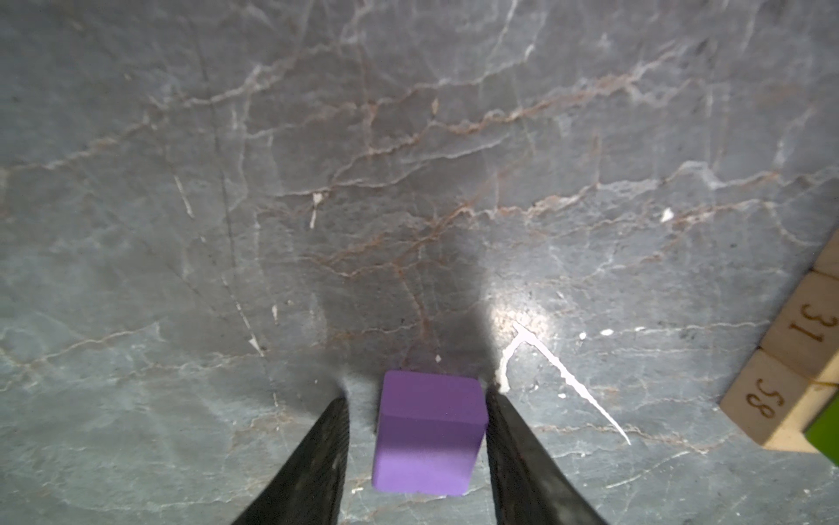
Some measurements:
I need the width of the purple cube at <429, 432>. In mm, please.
29 mm

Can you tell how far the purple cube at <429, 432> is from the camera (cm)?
8.0 cm

